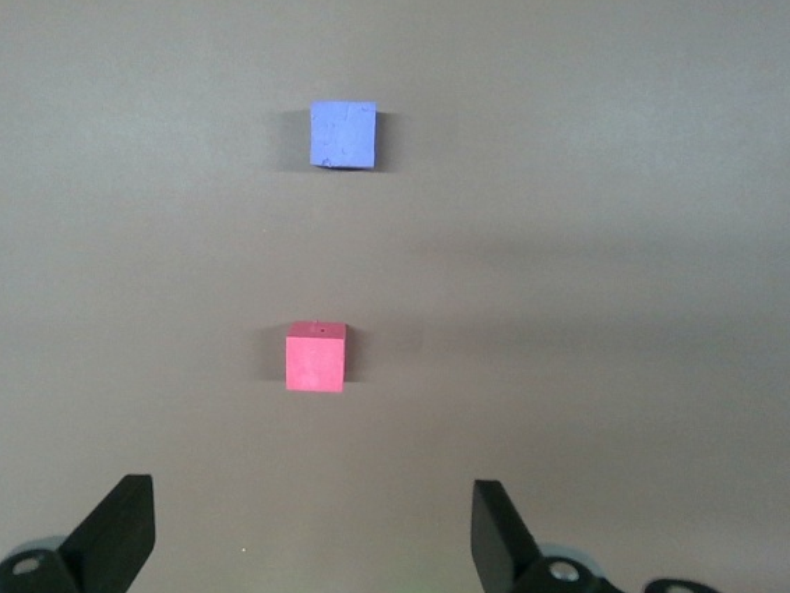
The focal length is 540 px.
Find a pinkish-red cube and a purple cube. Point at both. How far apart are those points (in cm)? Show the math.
Pinkish-red cube: pixel (317, 357), depth ~ 56.2 cm
Purple cube: pixel (344, 133), depth ~ 51.1 cm
Gap across the image ~ 21.9 cm
Depth gap = 56.2 - 51.1 = 5.1 cm
Straight-line distance = sqrt(gap across the image**2 + depth gap**2) = sqrt(21.9**2 + 5.1**2) = 22.5 cm
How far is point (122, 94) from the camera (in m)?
0.563
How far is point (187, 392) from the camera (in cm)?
63.8
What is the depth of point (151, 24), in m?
0.547
